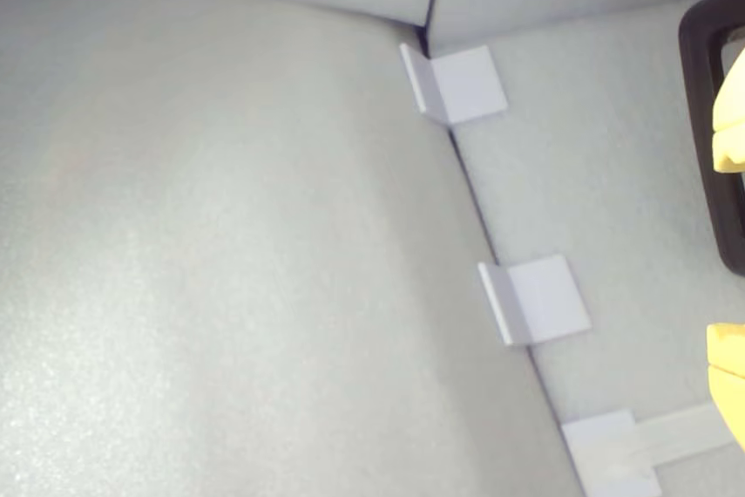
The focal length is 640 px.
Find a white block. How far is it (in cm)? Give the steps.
Pixel: (533, 293)
Edges: (524, 263), (549, 340)
Size in the image = √((549 - 524)² + (340 - 263)²) = 81 px
Physical size ≈ 7.7 cm
Depth = focal length × physical size / size in the image = 640 × 7.7 / 81 = 60.8 cm
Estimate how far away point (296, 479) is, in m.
0.36
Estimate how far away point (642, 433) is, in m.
0.58
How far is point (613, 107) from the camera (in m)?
0.68
